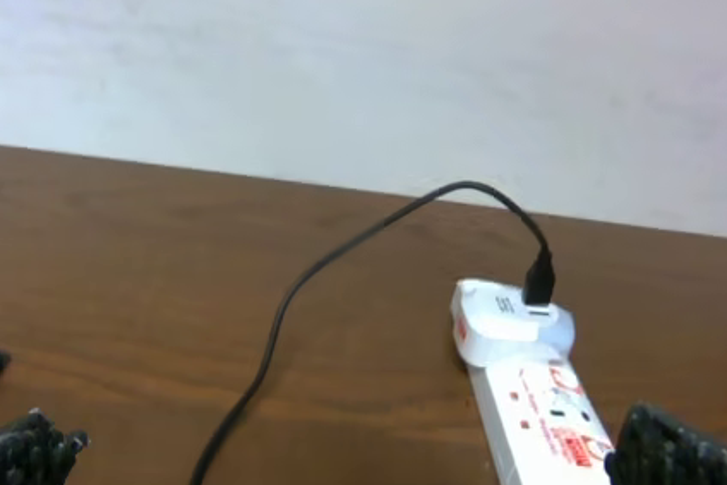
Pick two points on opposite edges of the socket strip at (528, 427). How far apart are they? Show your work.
Physical span ≈ 6.8 cm
Opposite edges: (488, 440), (593, 408)
Apparent span = sqrt((593 - 488)^2 + (440 - 408)^2) = 110 px
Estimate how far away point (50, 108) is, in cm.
60.3
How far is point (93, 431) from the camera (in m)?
0.309
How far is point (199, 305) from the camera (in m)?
0.417
